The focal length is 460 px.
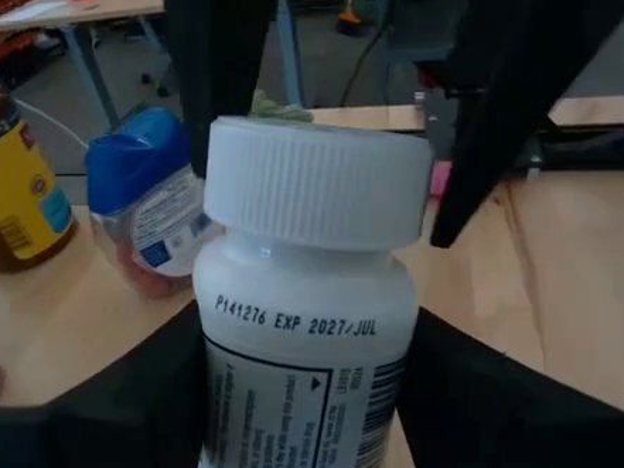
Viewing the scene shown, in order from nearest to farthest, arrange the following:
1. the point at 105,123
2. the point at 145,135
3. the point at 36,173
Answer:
the point at 145,135
the point at 36,173
the point at 105,123

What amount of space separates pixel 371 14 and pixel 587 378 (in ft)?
11.239

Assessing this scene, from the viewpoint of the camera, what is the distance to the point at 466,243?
47.8cm

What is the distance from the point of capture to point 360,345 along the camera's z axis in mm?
77

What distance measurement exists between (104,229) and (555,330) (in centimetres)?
35.4

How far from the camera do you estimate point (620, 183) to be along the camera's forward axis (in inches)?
20.76

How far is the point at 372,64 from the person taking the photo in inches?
113.81

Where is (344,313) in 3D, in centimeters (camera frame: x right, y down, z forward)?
(0.5, 1.3, 7.5)

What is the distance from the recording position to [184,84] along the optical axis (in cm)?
9.2

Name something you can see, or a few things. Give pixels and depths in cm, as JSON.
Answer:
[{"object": "squat blue-lidded bottle", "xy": [146, 200], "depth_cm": 21.2}, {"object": "white cap", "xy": [319, 185], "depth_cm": 7.2}]

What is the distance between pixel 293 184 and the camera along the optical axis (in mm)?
72

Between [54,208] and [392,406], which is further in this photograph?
[54,208]

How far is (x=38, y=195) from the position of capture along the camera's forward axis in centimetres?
27.0

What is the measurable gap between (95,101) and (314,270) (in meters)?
2.923

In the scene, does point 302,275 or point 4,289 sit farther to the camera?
point 4,289

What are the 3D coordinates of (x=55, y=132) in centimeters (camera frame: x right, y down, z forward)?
(-162.0, -64.7, 274.4)

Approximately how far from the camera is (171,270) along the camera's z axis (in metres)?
0.241

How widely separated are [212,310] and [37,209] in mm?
248
